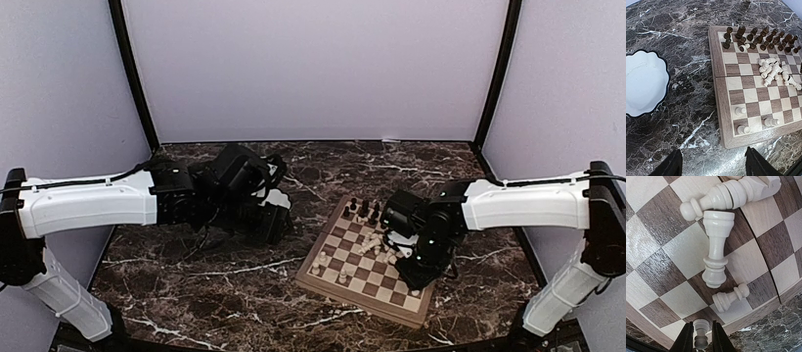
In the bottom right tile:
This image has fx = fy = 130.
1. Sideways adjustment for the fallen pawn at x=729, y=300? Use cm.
About 2.0 cm to the right, I think.
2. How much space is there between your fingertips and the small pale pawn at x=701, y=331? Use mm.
The fingertips are 8 mm from the small pale pawn at x=701, y=331.
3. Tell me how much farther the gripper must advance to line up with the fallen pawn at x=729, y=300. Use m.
Roughly 0.008 m.
